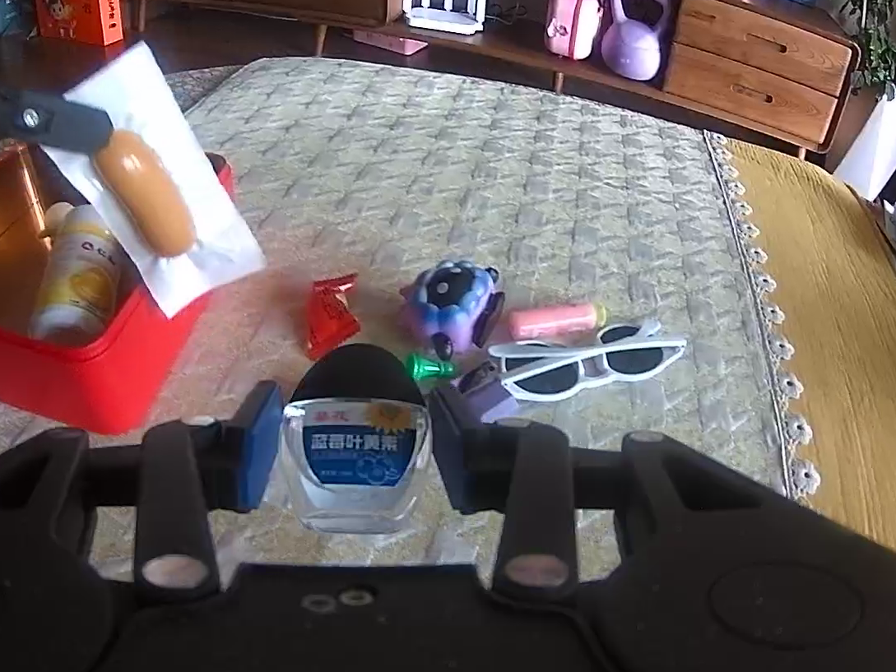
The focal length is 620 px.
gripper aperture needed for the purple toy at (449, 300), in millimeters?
52 mm
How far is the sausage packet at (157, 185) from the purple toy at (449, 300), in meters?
0.159 m
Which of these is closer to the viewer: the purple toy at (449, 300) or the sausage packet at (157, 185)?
the sausage packet
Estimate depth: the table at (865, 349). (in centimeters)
33.1 cm
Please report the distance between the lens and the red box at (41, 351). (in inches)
10.0 in
